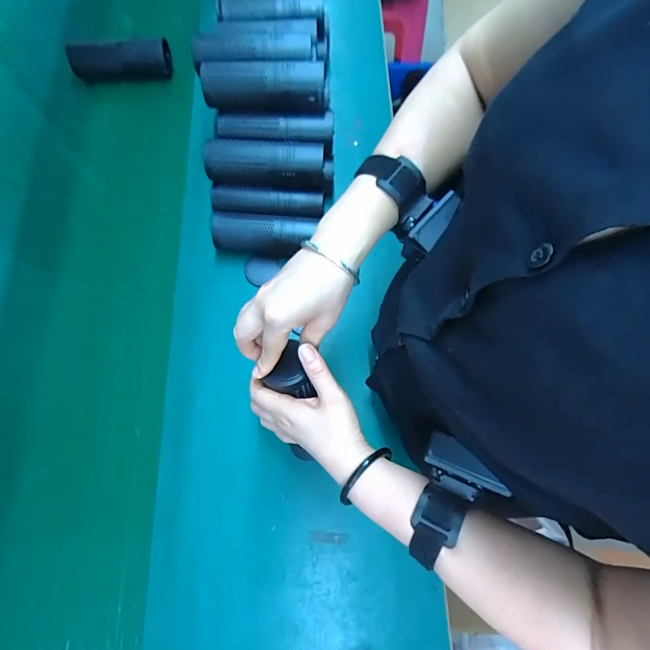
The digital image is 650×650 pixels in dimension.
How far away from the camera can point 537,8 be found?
0.29m

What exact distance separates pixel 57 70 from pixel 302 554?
133.0 centimetres

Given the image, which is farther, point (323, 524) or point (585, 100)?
point (323, 524)

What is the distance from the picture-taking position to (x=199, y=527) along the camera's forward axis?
47.8cm

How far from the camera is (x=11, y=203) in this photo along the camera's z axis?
1.37m

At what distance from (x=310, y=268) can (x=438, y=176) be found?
0.470 ft

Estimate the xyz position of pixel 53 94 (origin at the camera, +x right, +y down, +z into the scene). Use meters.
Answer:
(-0.761, -0.644, 1.126)

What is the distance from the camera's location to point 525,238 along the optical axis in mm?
180

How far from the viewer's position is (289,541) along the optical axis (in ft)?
1.54

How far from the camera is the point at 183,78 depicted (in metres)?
1.12

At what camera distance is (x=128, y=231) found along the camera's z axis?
1542mm

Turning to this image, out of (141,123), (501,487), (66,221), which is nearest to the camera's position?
(501,487)

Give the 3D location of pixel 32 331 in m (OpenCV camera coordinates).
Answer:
(-1.119, 0.027, 1.519)

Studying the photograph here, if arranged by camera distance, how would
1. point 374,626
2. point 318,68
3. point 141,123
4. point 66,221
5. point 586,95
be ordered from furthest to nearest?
point 66,221
point 141,123
point 318,68
point 374,626
point 586,95

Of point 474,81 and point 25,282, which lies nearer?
point 474,81

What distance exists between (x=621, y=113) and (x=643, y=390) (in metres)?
0.11

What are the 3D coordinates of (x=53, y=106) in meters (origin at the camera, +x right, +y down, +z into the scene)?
(-0.778, -0.625, 1.151)

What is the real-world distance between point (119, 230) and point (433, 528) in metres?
1.59

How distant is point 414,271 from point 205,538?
401 mm

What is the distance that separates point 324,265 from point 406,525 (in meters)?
0.21

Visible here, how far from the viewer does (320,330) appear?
346 mm

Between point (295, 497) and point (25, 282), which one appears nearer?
point (295, 497)

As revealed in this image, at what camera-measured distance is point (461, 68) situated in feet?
1.08
